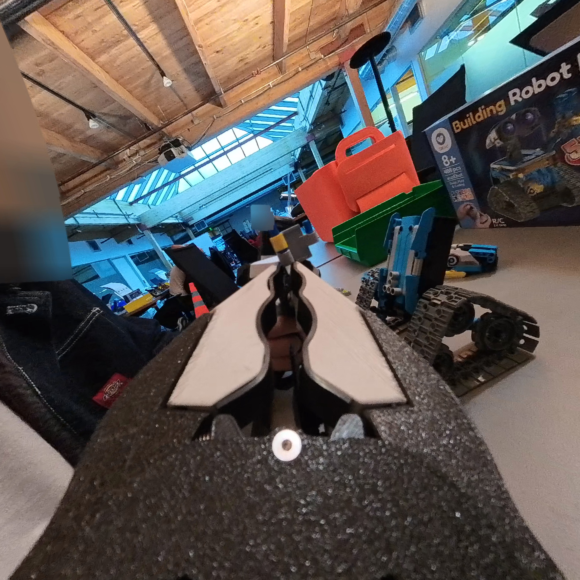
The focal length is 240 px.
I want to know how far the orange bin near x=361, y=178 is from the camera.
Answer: 73.0 cm
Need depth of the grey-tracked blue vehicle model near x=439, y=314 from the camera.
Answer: 20.0 cm
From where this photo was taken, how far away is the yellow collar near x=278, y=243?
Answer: 14.8 cm
